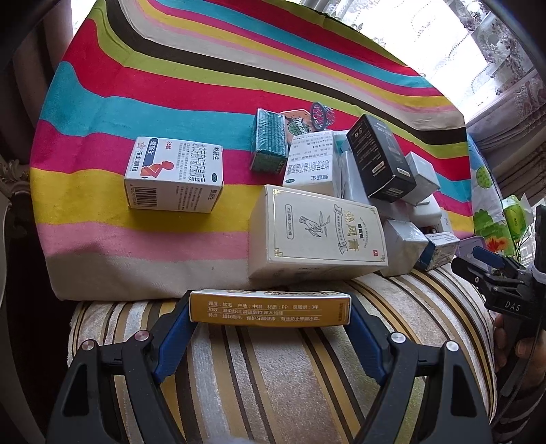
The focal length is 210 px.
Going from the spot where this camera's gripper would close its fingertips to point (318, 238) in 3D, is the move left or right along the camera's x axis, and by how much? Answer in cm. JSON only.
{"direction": "right", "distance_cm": 3.1}

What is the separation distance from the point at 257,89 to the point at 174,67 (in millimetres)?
127

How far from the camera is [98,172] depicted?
0.388ft

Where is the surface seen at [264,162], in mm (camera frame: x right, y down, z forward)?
(-4, -66, 179)

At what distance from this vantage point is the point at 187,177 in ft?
0.409

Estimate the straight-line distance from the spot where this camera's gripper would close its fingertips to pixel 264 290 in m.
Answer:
0.029

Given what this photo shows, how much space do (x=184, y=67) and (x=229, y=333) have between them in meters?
0.329

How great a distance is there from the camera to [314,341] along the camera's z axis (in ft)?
0.356

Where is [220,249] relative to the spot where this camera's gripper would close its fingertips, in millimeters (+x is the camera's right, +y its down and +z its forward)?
(-37, -25, 27)

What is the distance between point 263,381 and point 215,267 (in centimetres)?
8.9

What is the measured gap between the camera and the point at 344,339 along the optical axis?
110mm

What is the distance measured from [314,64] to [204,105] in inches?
13.42

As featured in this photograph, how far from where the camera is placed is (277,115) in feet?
0.644

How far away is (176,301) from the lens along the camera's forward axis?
134 millimetres

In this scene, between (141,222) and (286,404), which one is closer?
(286,404)

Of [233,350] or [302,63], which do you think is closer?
[233,350]

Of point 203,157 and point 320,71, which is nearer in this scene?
point 203,157

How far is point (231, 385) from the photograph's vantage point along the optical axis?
0.082m

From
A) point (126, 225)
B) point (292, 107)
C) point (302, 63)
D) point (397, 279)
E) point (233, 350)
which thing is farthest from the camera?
point (302, 63)

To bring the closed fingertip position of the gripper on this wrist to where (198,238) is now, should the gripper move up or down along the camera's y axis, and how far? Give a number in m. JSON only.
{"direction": "up", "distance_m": 0.033}

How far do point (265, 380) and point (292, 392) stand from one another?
1.4 cm

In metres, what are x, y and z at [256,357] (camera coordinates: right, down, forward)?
(-0.007, 0.063, 0.097)

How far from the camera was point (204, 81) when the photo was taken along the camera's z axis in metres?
0.221

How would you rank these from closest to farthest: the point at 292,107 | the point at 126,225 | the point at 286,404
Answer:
the point at 286,404
the point at 126,225
the point at 292,107

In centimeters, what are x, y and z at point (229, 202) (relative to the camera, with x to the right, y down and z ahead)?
(-3.4, -2.8, 17.5)

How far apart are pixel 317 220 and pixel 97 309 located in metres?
0.174

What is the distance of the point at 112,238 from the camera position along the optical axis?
114 millimetres
